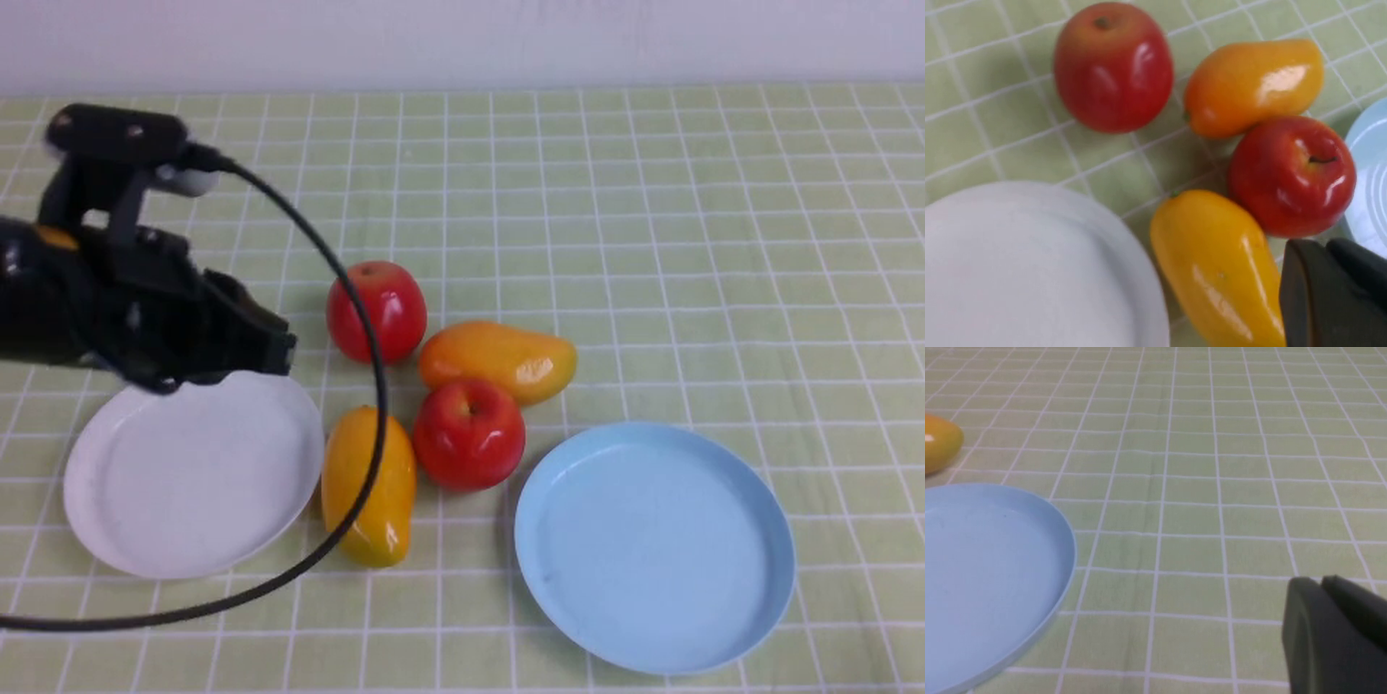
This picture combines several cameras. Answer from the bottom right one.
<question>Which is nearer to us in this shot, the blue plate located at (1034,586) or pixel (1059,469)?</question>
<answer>the blue plate located at (1034,586)</answer>
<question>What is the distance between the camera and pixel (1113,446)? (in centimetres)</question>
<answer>45.6 centimetres</answer>
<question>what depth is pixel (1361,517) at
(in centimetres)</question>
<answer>36.5 centimetres</answer>
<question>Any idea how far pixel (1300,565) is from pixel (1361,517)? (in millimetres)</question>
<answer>86 millimetres</answer>
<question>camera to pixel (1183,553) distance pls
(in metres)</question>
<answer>0.330 metres</answer>
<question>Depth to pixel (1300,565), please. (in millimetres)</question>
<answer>321 millimetres</answer>
